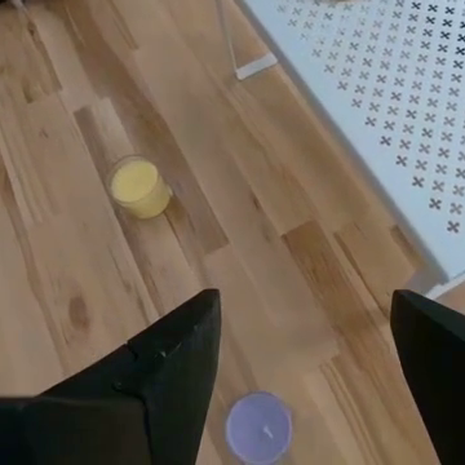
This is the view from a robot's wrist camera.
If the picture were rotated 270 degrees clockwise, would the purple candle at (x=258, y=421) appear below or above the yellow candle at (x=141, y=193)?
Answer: Above
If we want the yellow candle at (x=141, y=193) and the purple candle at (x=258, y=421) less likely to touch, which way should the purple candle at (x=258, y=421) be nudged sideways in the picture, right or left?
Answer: Right
